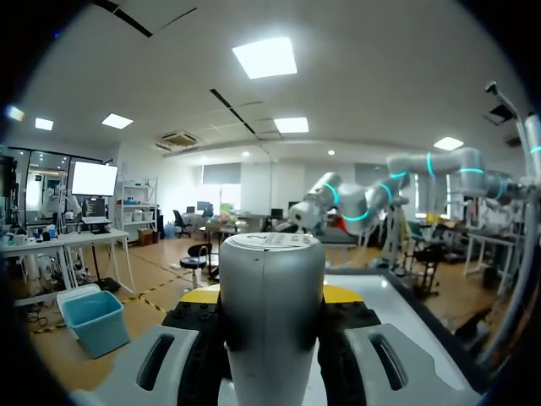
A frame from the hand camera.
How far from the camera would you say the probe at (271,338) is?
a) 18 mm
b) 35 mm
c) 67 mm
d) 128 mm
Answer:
c)
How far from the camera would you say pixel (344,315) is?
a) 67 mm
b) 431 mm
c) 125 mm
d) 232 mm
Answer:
a)
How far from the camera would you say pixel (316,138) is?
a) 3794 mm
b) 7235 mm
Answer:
a)
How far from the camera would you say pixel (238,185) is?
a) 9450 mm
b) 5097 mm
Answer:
b)
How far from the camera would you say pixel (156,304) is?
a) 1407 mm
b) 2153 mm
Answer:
a)
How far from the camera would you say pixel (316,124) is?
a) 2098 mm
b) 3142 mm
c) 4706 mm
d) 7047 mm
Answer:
b)
